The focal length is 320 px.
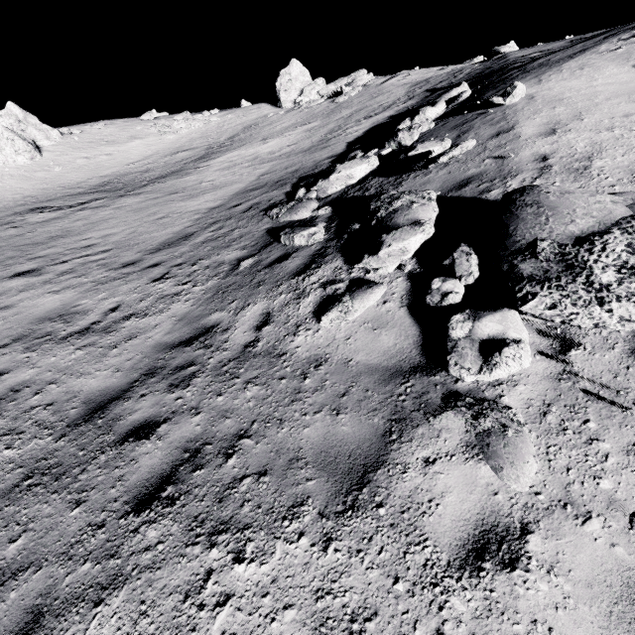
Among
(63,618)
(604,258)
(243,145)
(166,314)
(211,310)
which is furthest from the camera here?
(243,145)

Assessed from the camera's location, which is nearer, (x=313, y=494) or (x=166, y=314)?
(x=313, y=494)

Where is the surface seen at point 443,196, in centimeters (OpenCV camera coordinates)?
(249, -240, 631)

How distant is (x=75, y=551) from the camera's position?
10.2 ft

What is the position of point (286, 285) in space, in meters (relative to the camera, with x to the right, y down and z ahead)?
(-0.58, -0.60, 5.89)

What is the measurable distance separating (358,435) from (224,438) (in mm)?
1620

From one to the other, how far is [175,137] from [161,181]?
45.5 feet

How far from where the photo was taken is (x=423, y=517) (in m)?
2.72

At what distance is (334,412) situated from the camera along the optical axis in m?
3.75

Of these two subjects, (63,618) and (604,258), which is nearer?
(63,618)

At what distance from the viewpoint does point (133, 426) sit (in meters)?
4.35

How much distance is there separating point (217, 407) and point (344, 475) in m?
2.01

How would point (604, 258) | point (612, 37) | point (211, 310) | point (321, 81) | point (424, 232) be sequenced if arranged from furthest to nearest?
point (321, 81) > point (612, 37) > point (211, 310) > point (424, 232) > point (604, 258)

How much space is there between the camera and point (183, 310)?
264 inches

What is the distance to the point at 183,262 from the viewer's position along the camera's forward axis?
8.45 m

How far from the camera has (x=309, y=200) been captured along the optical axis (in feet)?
29.4

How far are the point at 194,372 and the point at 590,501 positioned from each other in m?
4.85

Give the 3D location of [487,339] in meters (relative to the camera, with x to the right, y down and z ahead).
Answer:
(1.96, 0.26, 3.65)

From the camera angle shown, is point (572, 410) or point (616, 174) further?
point (616, 174)

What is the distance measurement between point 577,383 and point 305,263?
4.57 m

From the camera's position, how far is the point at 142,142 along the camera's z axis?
28.1 meters

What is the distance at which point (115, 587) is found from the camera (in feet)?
9.09

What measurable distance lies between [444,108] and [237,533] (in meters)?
12.2
